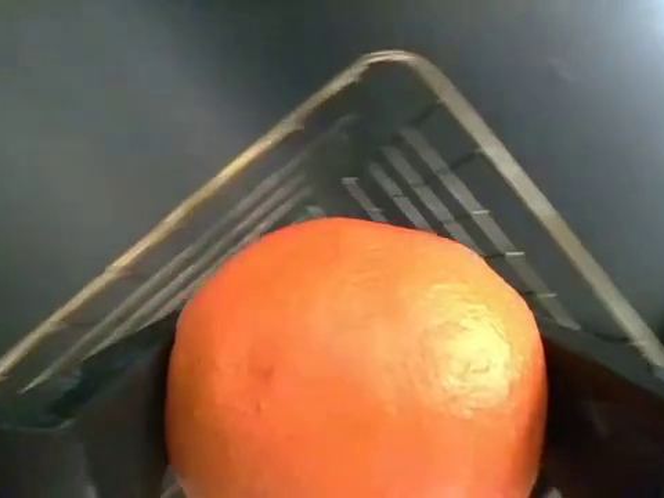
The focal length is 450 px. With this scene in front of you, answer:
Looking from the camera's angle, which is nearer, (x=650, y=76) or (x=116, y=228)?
(x=116, y=228)

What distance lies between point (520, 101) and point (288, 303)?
297 millimetres

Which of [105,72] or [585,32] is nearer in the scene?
[105,72]

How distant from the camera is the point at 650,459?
0.065 m

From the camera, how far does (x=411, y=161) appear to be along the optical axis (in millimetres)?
304

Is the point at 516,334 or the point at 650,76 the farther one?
the point at 650,76

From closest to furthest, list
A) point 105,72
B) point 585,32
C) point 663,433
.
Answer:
point 663,433, point 105,72, point 585,32

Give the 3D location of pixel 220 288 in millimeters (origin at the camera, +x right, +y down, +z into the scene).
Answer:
(-20, 7, 80)

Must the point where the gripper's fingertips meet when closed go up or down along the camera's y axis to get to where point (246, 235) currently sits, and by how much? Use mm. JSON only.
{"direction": "up", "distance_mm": 27}

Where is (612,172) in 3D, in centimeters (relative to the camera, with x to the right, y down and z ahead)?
(19.6, -5.4, 32.2)

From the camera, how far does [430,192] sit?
0.306 meters

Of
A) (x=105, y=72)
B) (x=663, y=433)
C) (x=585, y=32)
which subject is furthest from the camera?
(x=585, y=32)

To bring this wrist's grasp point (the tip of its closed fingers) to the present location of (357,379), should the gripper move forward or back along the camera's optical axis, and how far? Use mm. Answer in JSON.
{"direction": "back", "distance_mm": 42}

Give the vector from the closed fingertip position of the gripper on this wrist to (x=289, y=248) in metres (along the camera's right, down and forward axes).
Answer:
(-0.013, -0.019, -0.028)

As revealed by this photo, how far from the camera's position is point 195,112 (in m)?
0.287

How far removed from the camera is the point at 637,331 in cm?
32.5

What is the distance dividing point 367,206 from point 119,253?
16.4 cm

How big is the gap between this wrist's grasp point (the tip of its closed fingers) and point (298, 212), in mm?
193

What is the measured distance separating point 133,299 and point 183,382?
0.763ft

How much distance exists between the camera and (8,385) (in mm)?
276

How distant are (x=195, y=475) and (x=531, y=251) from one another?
0.293 m

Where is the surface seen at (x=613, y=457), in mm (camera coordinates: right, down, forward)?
(44, 33, 72)

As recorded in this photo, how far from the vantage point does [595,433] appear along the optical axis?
0.247ft

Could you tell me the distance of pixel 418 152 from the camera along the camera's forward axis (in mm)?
304

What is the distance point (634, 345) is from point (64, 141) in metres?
0.411

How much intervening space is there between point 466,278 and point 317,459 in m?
0.039

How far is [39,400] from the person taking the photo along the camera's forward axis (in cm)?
6.0
